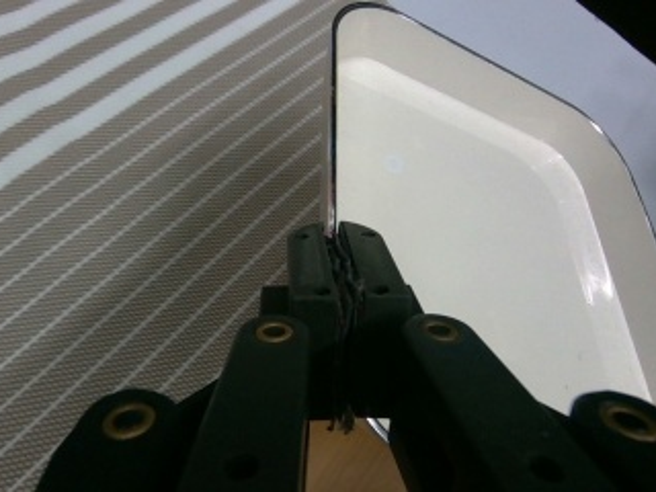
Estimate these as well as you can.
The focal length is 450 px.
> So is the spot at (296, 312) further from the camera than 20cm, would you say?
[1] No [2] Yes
[1]
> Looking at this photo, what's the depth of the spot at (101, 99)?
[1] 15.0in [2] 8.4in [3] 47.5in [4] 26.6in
[2]
